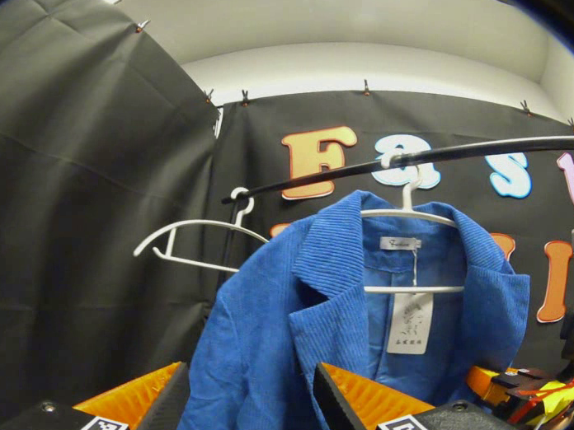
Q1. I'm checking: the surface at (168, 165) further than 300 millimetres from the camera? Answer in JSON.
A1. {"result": true}

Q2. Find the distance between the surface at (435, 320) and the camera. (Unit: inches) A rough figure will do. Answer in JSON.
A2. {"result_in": 9}

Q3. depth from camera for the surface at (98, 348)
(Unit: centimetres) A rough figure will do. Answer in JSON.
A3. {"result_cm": 48}

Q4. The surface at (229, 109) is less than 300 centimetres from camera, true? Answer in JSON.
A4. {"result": true}

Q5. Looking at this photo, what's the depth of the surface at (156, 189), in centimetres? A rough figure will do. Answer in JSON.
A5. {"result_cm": 78}

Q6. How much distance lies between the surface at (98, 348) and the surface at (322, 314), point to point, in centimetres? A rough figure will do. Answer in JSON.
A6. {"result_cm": 66}

